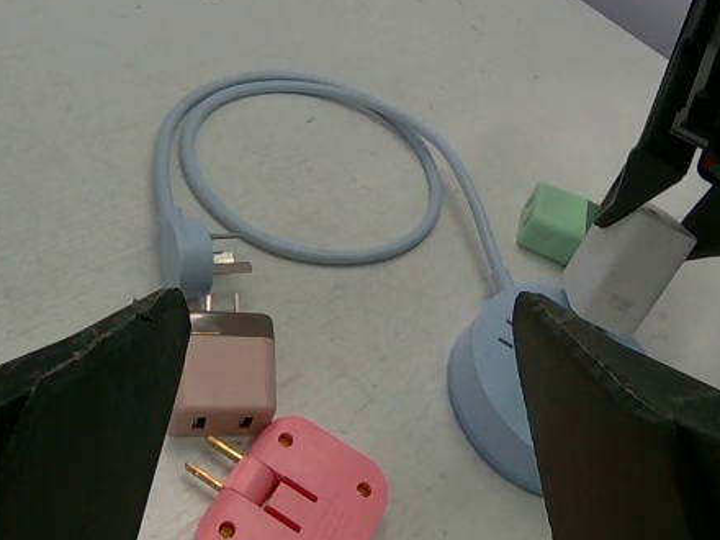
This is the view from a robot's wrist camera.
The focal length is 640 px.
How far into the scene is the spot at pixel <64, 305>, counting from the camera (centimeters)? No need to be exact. The depth is 28 cm.
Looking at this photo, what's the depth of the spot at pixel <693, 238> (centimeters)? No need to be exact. Close to 28 cm.
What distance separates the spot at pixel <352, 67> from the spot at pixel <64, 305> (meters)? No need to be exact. Somewhere around 0.27 m.
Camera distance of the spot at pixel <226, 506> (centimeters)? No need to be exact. 24 cm or so.
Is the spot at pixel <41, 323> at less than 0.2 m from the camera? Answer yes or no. no
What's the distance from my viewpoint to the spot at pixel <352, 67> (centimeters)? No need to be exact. 46 cm, roughly.
